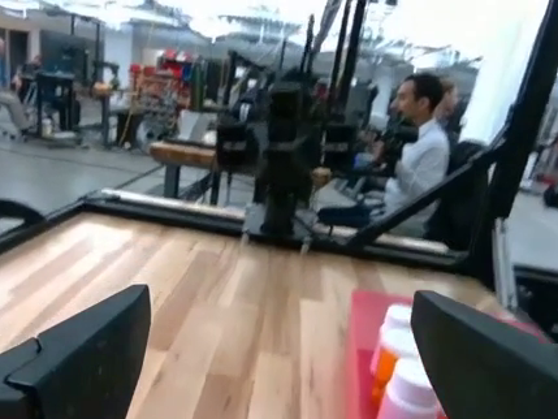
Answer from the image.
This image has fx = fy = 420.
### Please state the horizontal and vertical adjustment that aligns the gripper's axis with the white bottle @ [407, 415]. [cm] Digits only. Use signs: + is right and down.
[10.7, 17.6]

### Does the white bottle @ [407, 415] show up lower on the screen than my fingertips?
yes

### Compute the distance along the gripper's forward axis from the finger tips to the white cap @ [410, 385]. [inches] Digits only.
6.2

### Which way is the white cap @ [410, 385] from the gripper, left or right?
right

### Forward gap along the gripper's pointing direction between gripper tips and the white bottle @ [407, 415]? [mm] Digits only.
152

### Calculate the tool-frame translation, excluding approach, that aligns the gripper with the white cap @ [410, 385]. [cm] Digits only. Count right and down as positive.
[10.7, 15.3]

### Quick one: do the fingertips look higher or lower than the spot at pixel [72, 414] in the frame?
higher

